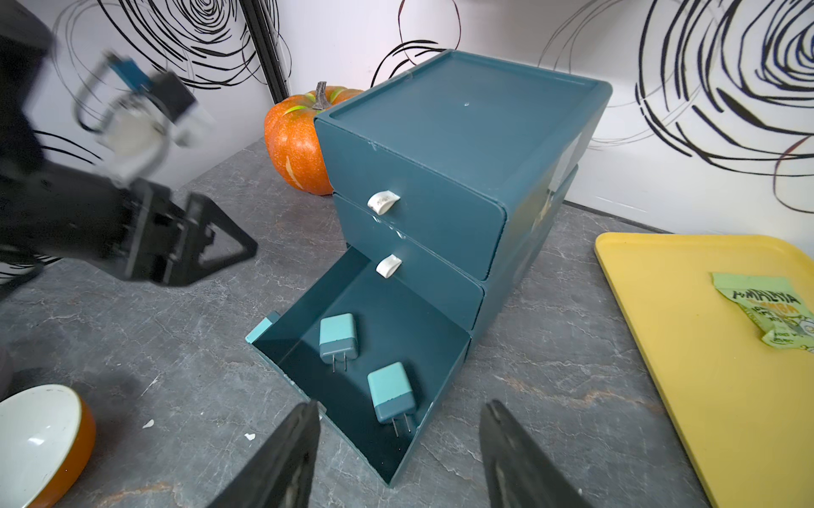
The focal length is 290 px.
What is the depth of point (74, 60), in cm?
45.8
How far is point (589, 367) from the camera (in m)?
0.325
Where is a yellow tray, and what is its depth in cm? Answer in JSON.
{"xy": [736, 387], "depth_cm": 30.1}
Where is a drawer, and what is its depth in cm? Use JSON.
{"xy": [439, 282], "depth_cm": 26.2}
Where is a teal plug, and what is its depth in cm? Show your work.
Position in the image: (337, 327)
Edges: (319, 345), (356, 340)
Span in the image = √((356 - 319)² + (345 - 340)²) = 37 px
Real span ≈ 4.2 cm
Distance from the camera = focal length × real span / span in the image = 290 × 4.2 / 37 = 32.9 cm
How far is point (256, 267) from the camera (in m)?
0.441
